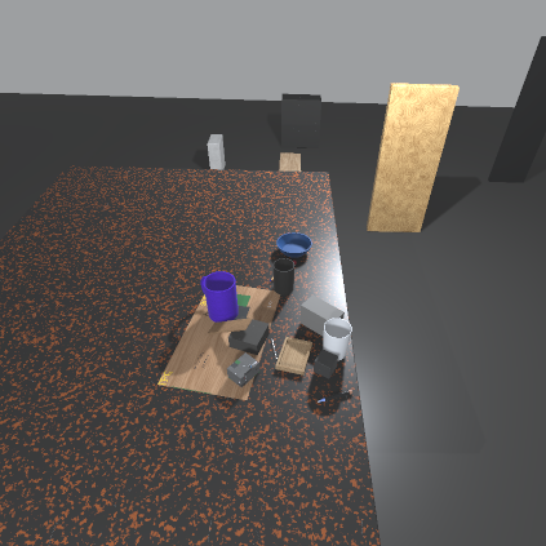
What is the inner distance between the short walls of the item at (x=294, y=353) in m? 0.084
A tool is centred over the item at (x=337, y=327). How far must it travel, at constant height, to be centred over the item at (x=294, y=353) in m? 0.102
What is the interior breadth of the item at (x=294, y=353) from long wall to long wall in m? 0.058
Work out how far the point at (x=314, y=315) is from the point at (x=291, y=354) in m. 0.116
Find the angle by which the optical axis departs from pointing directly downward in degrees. 50
